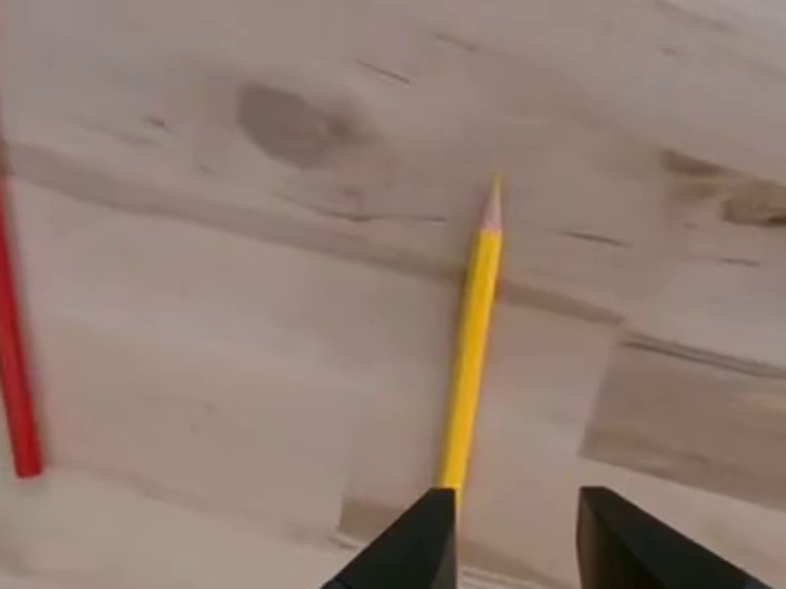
Query: With image x growing to the right, if the target is the yellow pencil at pixel (476, 309) and the gripper is at the red pencil at pixel (3, 298), is the error (target x minus gripper x) positive or negative?
Result: positive
Query: Is this statement false or true: the yellow pencil at pixel (476, 309) is not to the right of the red pencil at pixel (3, 298)?
Result: false
